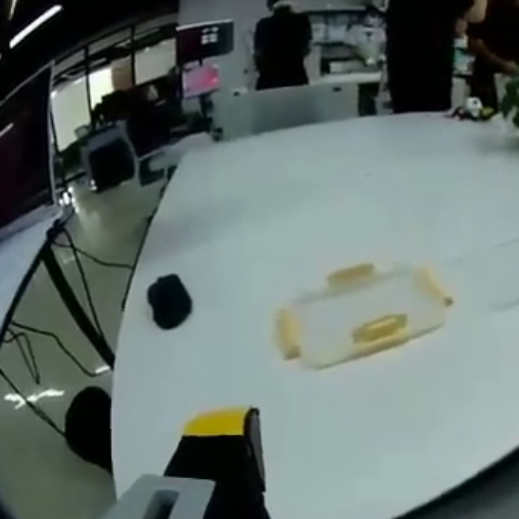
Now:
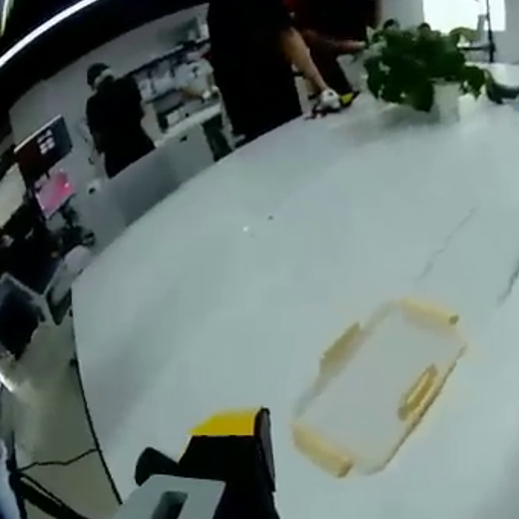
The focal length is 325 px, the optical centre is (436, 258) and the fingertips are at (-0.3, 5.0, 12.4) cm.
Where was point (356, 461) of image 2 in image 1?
[302, 355]
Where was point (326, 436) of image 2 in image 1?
[301, 330]
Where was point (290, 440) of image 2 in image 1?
[273, 319]
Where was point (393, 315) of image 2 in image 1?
[407, 277]
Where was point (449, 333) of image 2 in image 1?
[439, 309]
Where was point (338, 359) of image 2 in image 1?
[344, 285]
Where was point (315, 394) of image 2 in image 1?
[314, 300]
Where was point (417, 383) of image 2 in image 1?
[381, 320]
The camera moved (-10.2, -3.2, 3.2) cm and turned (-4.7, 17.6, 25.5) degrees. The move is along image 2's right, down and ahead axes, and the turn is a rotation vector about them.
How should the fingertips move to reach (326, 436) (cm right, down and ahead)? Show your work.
Same point in image 1: (301, 330)
Lens distortion: significant, but it mostly cancels in the depth
Corrected for the turn = (301, 330) rotated by (4.7, -17.6, -25.5) degrees = (221, 396)
Parallax in x = 221 - 326 = -105 px
Pixels from centre = 221 - 436 = -215 px
Depth = (focal length × move right - pixels from centre × move ahead) / parallax = (325 × (-10.2) - (-215) × 3.2) / (-105) = (-3315 - (-688)) / (-105) = -2627 / (-105) = 25.0 cm
Right of the camera ≈ -10.0 cm
Down from the camera ≈ 16.1 cm
Offset = (right, down, depth) - fingertips = (-10.0, 16.1, 25.0) - (-0.3, 5.0, 12.4) = (-9.7, 11.1, 12.6) cm
Between the fingers? no
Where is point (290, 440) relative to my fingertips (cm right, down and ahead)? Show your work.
Same point in image 1: (273, 319)
Lens distortion: too large to triangulate
Depth ≈ 25.3 cm
Right of the camera ≈ -14.1 cm
Down from the camera ≈ 17.5 cm
Offset = (right, down, depth) - fingertips = (-14.1, 17.5, 25.3) - (-0.3, 5.0, 12.4) = (-13.8, 12.5, 12.9) cm
Between the fingers? no
